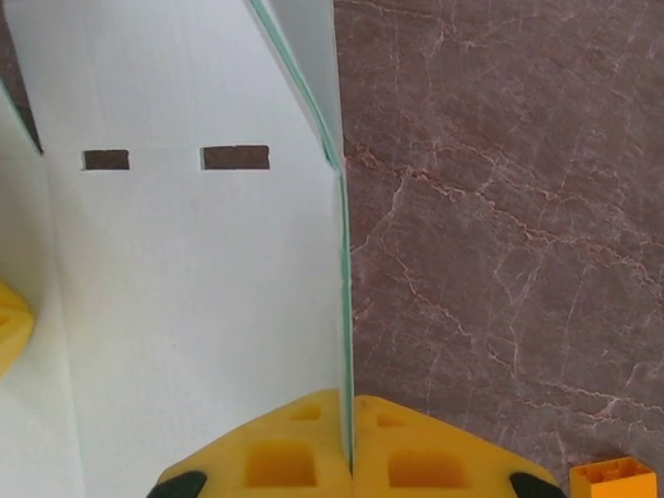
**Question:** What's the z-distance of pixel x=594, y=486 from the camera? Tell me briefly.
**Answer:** Approximately 0.203 meters.

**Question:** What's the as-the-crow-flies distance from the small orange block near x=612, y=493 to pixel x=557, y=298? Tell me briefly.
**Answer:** Roughly 0.084 meters.

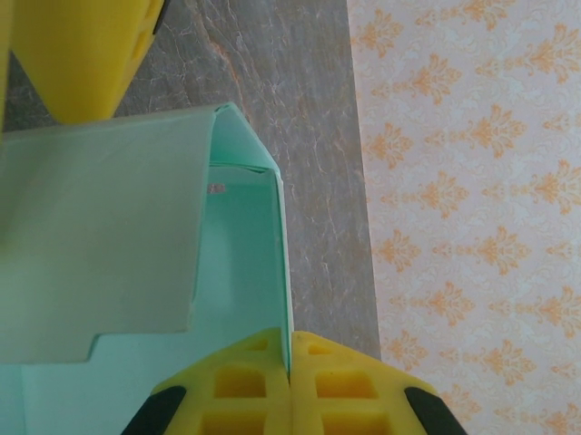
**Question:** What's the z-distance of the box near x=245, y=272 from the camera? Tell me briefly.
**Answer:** Approximately 0.133 meters.

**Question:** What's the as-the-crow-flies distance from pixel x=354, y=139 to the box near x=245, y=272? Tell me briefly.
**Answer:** Roughly 0.354 meters.

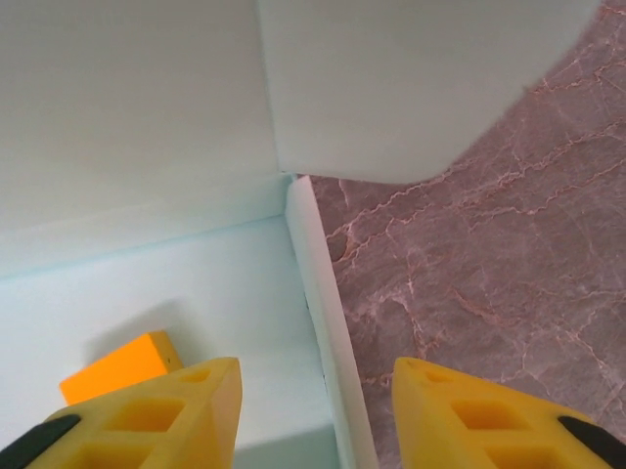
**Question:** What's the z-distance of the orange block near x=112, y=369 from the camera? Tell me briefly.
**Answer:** Approximately 0.122 meters.

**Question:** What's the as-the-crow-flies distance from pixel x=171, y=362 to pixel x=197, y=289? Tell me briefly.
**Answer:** Roughly 0.027 meters.

